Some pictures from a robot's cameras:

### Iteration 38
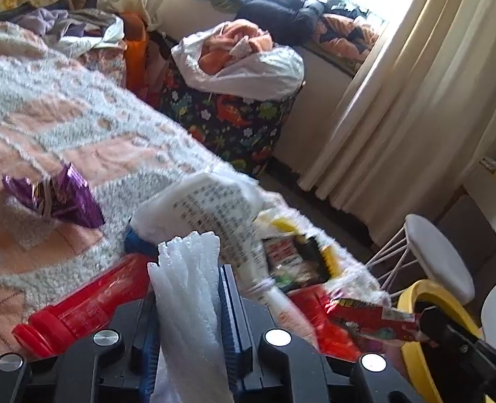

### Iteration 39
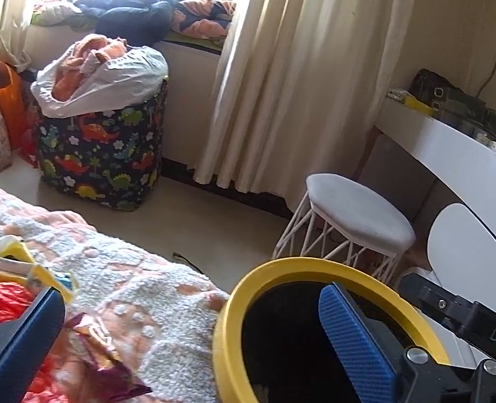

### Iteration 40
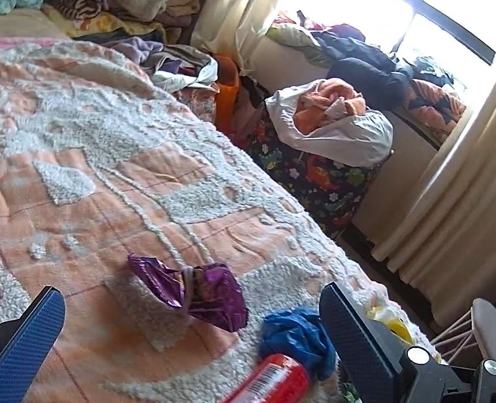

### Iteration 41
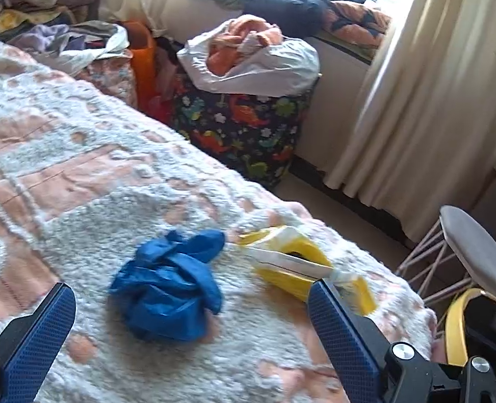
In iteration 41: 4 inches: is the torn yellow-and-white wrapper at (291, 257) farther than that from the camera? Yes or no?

yes

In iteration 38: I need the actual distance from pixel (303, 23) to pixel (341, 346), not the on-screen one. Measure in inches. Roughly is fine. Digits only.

53

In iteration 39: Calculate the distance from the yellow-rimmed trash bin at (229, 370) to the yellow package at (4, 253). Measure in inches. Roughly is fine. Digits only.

8

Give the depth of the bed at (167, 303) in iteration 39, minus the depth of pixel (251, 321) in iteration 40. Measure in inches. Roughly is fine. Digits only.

2

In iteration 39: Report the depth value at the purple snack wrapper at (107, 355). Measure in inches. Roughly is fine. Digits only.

6

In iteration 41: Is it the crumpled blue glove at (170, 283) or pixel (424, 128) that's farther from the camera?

pixel (424, 128)

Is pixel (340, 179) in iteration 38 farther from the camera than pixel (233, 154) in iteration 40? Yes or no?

yes

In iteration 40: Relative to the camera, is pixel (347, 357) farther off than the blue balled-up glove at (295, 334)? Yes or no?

no

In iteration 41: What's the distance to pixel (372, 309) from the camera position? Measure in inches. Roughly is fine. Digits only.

8

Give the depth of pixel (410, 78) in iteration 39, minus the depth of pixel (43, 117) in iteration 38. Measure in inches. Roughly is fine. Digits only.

36

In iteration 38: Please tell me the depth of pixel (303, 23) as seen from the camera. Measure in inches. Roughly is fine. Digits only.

48

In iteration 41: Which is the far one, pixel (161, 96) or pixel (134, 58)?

pixel (161, 96)

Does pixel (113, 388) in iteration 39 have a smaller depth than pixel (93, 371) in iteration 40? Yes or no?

no

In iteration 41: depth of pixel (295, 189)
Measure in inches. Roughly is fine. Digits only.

55

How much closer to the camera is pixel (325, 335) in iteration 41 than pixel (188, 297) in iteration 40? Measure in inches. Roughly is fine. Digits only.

3

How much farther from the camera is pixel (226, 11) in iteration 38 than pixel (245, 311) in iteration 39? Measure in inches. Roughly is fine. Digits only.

42

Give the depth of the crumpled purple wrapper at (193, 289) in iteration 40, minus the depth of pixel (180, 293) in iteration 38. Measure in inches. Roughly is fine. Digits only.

3

